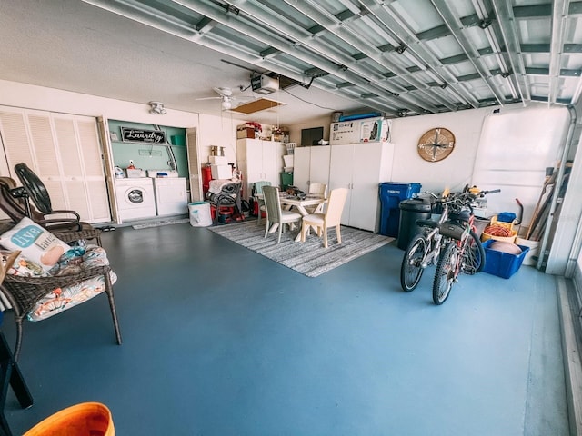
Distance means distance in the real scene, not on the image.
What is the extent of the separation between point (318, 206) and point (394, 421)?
3435 millimetres

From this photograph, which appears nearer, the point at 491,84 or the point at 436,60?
the point at 436,60

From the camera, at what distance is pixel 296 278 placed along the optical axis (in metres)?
2.74

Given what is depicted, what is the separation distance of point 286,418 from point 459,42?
9.31 feet

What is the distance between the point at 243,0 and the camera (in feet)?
4.78

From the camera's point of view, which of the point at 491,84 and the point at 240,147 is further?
the point at 240,147

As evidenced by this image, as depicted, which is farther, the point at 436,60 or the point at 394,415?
the point at 436,60

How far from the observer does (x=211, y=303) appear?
222 cm

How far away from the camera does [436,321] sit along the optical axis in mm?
2002

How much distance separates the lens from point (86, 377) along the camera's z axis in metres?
1.43

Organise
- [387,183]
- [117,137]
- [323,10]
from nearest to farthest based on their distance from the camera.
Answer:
[323,10] < [387,183] < [117,137]

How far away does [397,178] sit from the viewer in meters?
4.68

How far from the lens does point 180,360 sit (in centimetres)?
158

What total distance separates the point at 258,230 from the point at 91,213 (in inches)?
134

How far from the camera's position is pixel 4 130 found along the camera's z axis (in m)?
3.76

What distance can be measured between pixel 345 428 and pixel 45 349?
6.75 ft

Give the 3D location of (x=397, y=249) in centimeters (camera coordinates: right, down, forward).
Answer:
(171, 50, 376)

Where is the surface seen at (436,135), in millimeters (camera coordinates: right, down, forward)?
(2560, -1444, 4113)

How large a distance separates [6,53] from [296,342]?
4506mm

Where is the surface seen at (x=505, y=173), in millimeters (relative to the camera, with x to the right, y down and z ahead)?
(3243, -668, 3551)

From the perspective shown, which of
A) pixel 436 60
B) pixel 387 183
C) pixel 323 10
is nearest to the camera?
pixel 323 10

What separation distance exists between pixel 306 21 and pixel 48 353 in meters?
2.99

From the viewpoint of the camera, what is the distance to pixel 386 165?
456 cm
